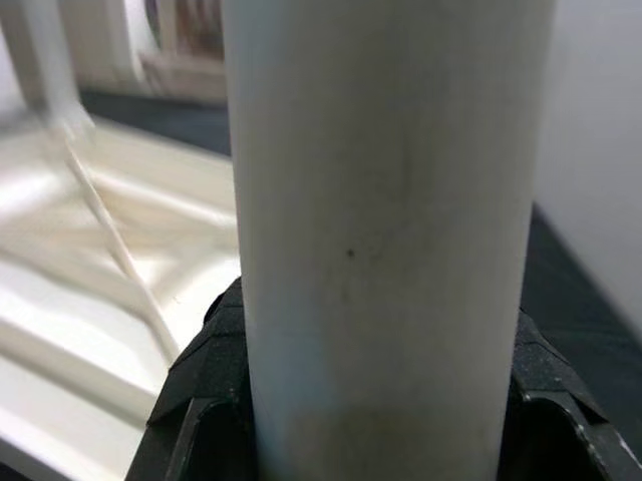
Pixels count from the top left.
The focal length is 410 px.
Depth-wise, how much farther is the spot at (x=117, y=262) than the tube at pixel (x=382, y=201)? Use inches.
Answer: 11
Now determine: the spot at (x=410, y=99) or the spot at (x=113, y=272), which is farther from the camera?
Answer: spot at (x=113, y=272)
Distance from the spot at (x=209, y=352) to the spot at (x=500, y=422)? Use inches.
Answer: 2
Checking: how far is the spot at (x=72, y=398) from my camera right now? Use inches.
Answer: 9
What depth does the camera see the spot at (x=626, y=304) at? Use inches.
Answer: 16
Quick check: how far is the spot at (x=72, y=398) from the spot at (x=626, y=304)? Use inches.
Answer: 19
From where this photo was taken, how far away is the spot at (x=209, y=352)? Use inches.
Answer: 3
